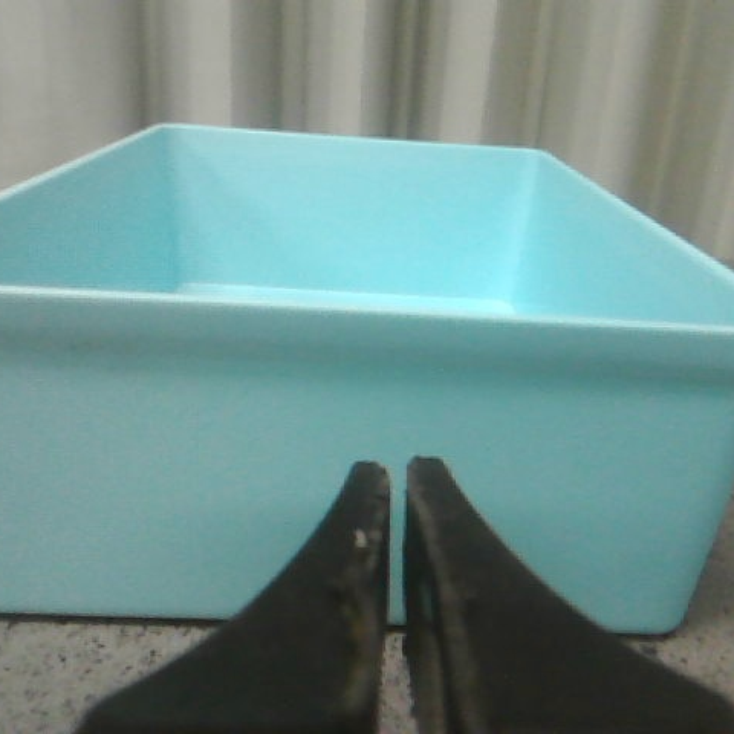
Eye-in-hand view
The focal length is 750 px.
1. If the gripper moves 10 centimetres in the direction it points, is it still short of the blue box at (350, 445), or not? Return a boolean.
False
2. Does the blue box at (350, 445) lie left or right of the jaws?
Left.
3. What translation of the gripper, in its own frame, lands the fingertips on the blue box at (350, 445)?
1.0 centimetres to the left / 2.4 centimetres down / 7.8 centimetres forward.
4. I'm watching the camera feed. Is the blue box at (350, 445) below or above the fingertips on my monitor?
Above.
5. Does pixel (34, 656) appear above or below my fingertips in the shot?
Below.
